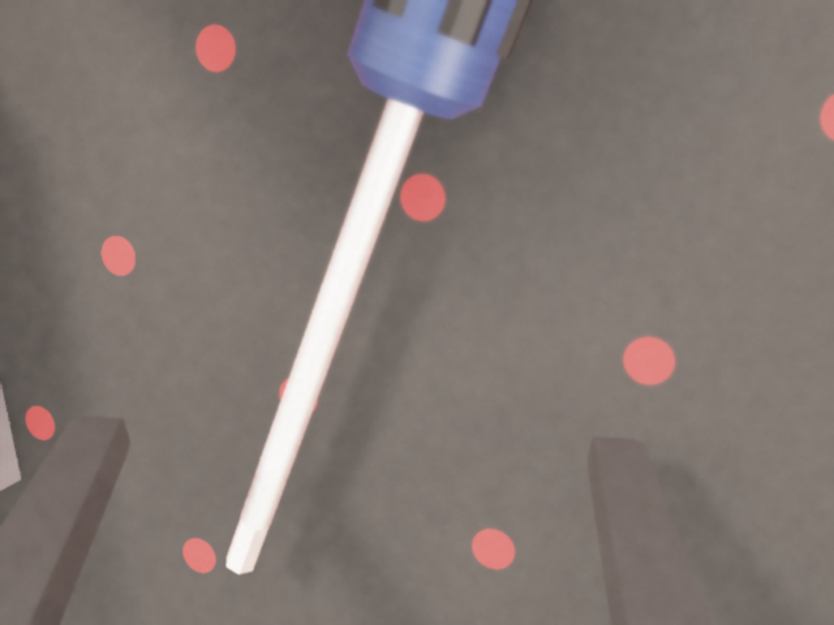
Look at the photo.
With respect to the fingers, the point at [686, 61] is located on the right.
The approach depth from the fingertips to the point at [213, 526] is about 1.5 centimetres.
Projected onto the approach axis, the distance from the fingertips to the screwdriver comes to 1.9 centimetres.
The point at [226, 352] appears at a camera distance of 14.6 centimetres.
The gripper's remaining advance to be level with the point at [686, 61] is 2.9 centimetres.
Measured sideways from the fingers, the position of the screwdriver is 0.8 centimetres right.
